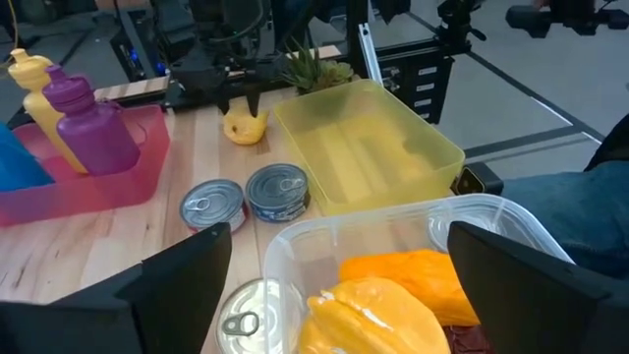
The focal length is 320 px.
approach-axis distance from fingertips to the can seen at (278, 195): 29.5cm.
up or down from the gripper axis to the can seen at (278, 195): Down.
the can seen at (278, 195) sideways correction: 6.2cm left.
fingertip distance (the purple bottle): 41.6cm.
